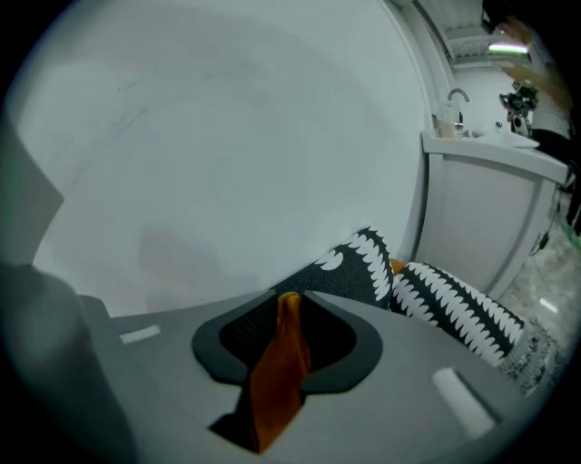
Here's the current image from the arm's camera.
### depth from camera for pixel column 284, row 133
0.152 metres

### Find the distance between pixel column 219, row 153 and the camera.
0.131 metres

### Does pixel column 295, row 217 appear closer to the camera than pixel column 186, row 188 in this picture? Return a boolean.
False

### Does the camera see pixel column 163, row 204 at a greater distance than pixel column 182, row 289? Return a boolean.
False

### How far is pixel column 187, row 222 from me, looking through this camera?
0.139 metres

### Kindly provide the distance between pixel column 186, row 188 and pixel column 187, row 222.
0.039 metres

